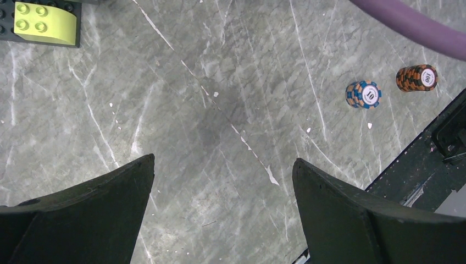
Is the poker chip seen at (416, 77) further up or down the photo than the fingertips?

up

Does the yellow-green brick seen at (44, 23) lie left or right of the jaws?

left

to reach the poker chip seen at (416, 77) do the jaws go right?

yes

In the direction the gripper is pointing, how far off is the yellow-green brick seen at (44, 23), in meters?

0.156 meters

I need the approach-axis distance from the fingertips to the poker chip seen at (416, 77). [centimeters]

20.9 centimeters

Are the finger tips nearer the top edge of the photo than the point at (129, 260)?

yes

